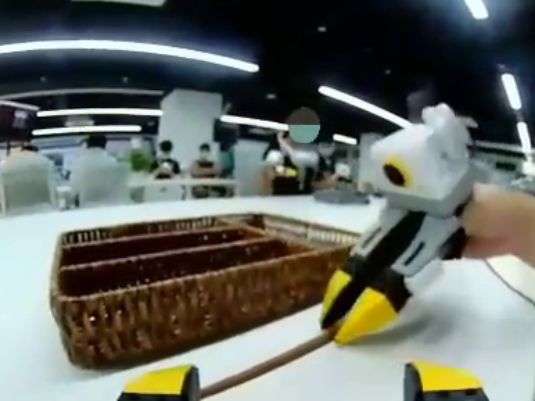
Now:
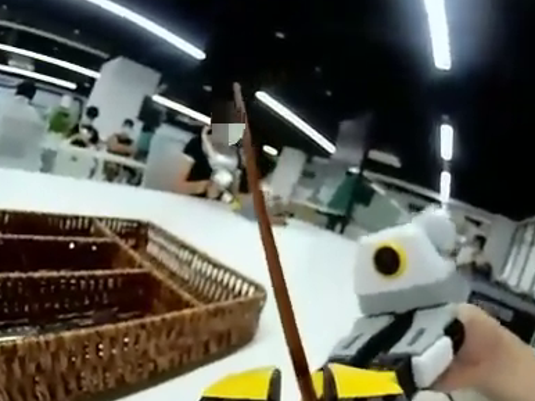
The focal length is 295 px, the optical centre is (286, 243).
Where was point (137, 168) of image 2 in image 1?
[227, 185]
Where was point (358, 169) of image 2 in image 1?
hidden
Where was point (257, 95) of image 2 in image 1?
[320, 90]
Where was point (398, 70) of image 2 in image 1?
[442, 31]
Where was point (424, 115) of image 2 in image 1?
[481, 70]
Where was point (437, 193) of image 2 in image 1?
[519, 146]
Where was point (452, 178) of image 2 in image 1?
[528, 127]
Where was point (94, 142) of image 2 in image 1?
[177, 172]
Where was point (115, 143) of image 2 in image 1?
[197, 168]
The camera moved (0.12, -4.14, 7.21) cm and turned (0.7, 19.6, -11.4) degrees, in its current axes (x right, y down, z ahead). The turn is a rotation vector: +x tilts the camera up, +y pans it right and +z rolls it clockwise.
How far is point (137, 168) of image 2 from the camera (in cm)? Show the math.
Match in image 1: (227, 185)
Lens distortion: too large to triangulate
Depth: about 242.5 cm
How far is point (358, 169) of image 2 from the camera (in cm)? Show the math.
Match in image 1: hidden, so can't triangulate
Depth: about 193.5 cm
